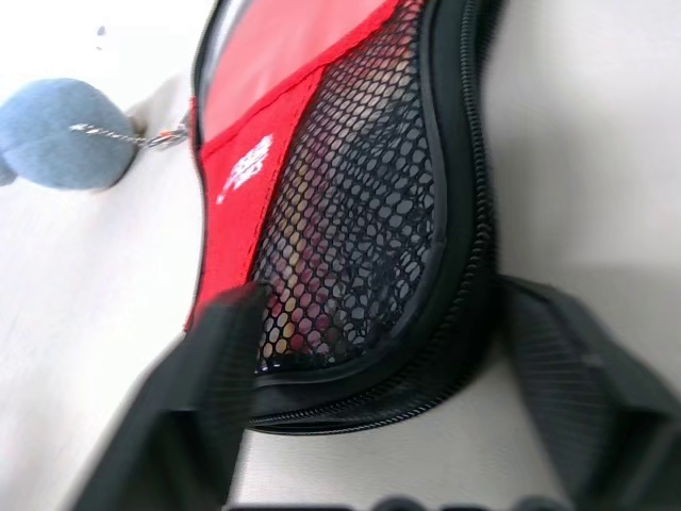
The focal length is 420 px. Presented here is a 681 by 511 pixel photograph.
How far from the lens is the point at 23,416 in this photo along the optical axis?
24.1cm

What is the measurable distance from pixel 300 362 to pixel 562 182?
0.078 meters

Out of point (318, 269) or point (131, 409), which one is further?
point (318, 269)

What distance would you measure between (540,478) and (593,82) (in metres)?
0.097

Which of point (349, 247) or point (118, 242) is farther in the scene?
point (118, 242)

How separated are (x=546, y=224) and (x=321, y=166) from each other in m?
0.062

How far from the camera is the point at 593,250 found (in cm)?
9.5

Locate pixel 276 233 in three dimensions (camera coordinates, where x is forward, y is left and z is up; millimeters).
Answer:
(128, 18, 7)

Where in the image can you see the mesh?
[351,235]

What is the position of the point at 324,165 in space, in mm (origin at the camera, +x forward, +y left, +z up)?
(123, 3, 26)

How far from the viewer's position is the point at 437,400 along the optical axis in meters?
0.097

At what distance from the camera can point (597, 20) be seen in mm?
115

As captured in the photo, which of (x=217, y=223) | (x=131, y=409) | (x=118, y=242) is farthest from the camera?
(x=118, y=242)

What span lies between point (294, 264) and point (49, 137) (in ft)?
0.706

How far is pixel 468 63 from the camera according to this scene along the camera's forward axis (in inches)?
4.11

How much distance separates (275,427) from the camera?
10.4 cm

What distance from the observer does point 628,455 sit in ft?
0.209

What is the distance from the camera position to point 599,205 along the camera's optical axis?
9.8cm
